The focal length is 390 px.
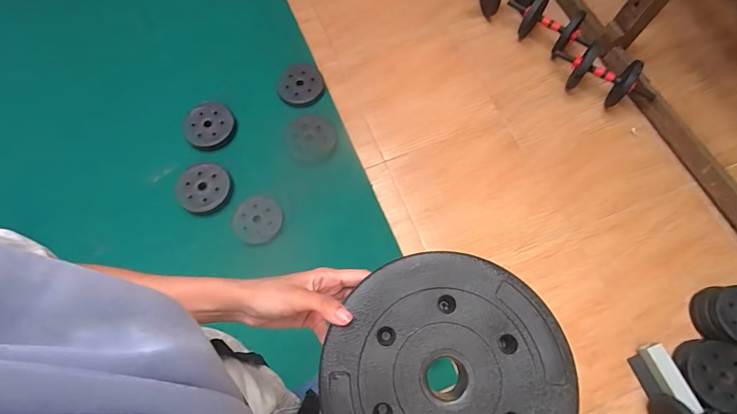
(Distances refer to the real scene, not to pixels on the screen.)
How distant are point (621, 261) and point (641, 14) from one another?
2.942ft

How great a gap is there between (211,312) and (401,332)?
6.81 inches

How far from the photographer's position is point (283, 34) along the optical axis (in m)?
1.578

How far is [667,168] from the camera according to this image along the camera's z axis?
139.8cm

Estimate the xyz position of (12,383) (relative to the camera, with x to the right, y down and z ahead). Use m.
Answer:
(-0.133, 0.066, 0.144)

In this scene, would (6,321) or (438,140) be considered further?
(438,140)

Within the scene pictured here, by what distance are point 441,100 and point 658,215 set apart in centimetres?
86.4

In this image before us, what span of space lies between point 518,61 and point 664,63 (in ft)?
2.048

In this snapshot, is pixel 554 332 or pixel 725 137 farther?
pixel 725 137

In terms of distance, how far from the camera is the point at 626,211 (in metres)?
1.354

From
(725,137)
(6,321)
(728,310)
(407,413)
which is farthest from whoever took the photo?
(725,137)

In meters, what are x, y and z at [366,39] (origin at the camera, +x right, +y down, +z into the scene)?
(-0.006, -0.696, 1.598)

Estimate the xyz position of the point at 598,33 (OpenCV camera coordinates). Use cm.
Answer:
(88.6, -66.7, 148.0)

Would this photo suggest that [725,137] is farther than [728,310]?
Yes

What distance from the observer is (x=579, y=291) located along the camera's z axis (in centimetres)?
125.5

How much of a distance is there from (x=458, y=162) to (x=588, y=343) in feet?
2.382

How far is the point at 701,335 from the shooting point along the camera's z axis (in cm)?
120.0

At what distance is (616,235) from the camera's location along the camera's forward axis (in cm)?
131.2

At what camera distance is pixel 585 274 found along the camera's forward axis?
50.08 inches

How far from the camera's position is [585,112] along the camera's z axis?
149.8 cm

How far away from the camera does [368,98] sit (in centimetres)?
151.4

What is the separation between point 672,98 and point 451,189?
0.997m

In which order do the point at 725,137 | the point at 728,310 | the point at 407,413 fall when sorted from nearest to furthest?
1. the point at 407,413
2. the point at 728,310
3. the point at 725,137
